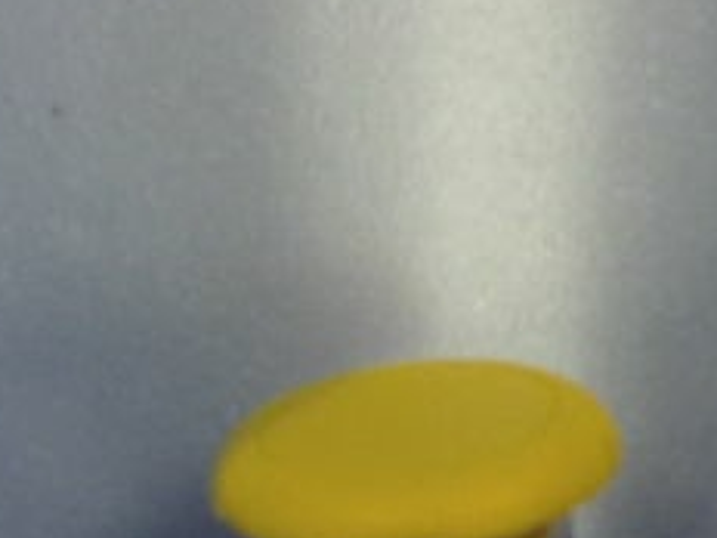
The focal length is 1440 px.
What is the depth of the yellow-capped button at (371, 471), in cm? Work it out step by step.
True size ~ 4.0 cm
Edges: (217, 471), (613, 471)
Apparent size = 613 - 217 = 396 px
Distance = focal length * true size / apparent size = 1440 * 4.0 / 396 = 14.5 cm
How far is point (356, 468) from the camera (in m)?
0.142
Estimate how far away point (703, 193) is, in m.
0.169
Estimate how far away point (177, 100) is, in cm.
16.5
